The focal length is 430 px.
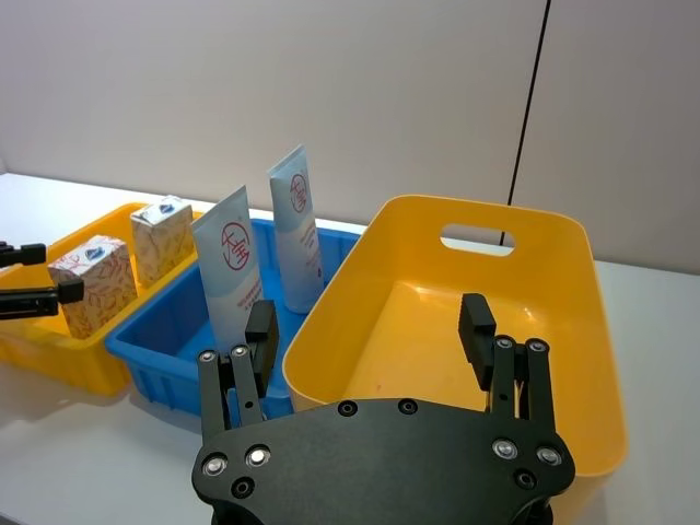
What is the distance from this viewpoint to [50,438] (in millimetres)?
342

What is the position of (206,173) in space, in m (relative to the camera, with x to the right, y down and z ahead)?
(-0.243, -0.145, 0.713)

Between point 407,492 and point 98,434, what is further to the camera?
point 98,434

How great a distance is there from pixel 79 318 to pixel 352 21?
1.501 feet

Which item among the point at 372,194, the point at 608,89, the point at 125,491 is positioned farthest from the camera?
the point at 372,194

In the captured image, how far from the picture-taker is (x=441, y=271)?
1.664 feet

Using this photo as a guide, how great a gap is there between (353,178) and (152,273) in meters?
0.312

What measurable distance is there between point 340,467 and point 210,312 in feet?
0.810

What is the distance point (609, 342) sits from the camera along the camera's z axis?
279 mm

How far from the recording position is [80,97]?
70.3 cm

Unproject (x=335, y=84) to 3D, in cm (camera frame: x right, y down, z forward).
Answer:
(-2.3, -23.9, 58.2)

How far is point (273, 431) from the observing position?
116 mm

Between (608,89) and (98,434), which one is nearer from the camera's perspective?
(98,434)

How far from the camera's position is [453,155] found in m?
0.589

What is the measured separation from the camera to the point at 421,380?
0.401 metres

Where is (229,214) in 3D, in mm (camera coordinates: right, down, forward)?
(-89, -33, 311)

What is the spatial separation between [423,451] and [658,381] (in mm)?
412

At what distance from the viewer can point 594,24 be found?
47.2 cm

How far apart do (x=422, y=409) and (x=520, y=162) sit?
523mm

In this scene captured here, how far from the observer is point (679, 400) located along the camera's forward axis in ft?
1.274

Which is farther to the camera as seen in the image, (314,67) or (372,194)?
(372,194)

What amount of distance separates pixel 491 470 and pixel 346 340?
278mm

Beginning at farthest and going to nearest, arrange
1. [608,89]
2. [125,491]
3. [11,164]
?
1. [11,164]
2. [608,89]
3. [125,491]
